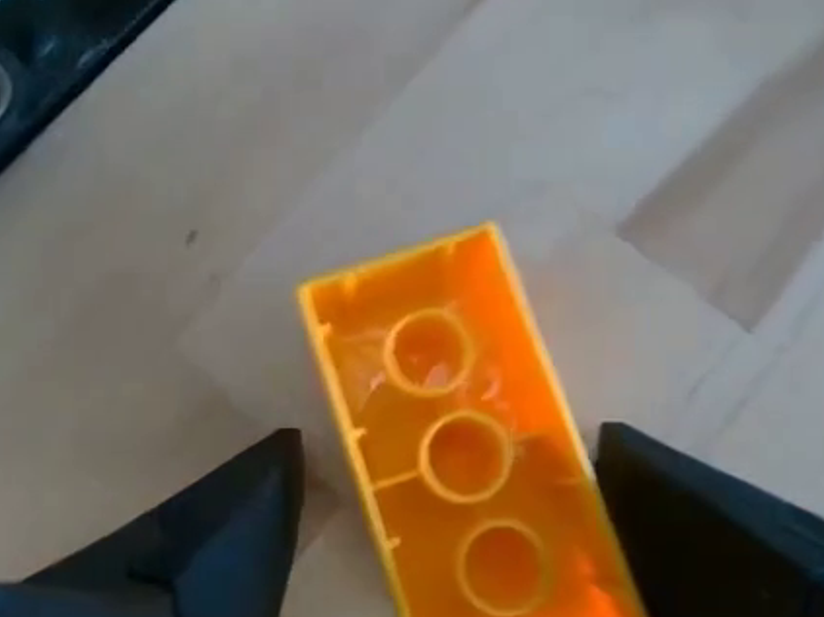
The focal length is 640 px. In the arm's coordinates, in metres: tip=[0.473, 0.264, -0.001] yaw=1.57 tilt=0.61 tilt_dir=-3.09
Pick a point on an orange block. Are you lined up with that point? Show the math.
Orange block: at (474, 470)
Where the gripper would land if lowered straight down: (459, 451)
Error right in the picture ≈ 0.000 m
Error up in the picture ≈ -0.005 m
Picture right, in the arm's axes = (cos(yaw), sin(yaw)) = (cos(1.57), sin(1.57)) = (0.001, 1.000)
Picture up, in the arm's axes = (-sin(yaw), cos(yaw)) = (-1.000, 0.001)
Move = error right · picture right + error up · picture up = 0.000 · (0.001, 1.000) + (-0.005) · (-1.000, 0.001) = (0.005, 0.000) m
Goal = tip + move = (0.473, 0.264) + (0.005, 0.000) = (0.478, 0.264) m
Distance to move = √(0.005² + 0.000²) = 0.005 m
Lined up (within 0.02 m)? 0.005 < 0.02, so yes
